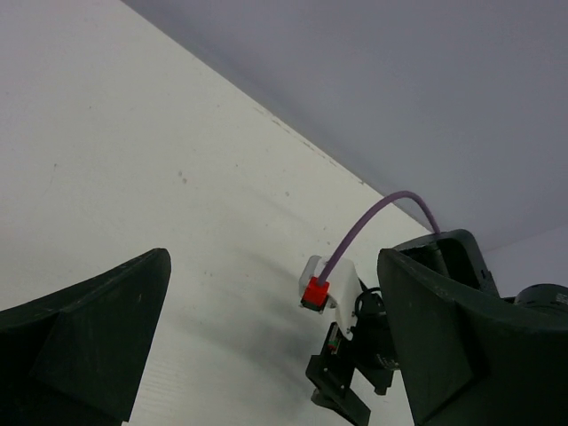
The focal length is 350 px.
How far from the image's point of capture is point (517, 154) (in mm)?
686

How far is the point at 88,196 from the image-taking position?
1.133 ft

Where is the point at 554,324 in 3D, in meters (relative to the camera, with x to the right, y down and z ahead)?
(0.047, 0.019, 0.061)

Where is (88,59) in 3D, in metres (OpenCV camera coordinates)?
(-0.243, -0.188, 0.412)

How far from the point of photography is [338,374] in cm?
32.5

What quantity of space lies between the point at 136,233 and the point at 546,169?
0.779 m

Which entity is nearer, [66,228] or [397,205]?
[66,228]

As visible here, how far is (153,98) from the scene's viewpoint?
449 millimetres

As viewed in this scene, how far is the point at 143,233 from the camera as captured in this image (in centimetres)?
36.5

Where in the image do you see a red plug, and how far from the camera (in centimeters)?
[312,294], 30.5 centimeters

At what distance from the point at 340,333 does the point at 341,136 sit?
45.3 centimetres

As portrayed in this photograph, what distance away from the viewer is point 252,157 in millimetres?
519

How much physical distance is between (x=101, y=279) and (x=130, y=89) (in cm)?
39.8

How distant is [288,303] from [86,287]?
14.45 inches

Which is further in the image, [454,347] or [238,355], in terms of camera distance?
[238,355]

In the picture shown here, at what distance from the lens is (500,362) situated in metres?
0.061

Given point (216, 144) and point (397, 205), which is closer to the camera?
point (216, 144)

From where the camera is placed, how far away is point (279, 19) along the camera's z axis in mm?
542

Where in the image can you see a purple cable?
[369,214]
